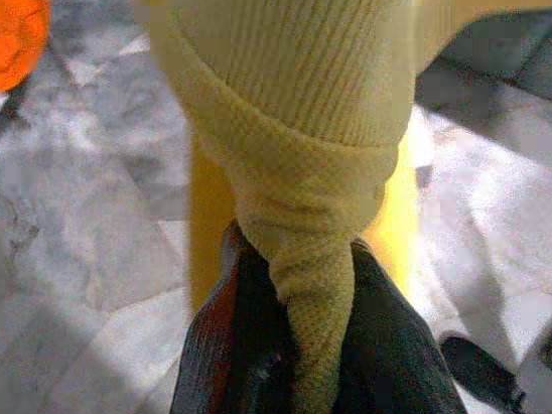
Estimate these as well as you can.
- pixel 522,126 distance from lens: 836 millimeters
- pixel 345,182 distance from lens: 61 millimeters
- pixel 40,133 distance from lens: 893 millimeters
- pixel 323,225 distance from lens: 61 millimeters
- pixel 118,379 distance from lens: 688 millimeters
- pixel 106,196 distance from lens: 820 millimeters
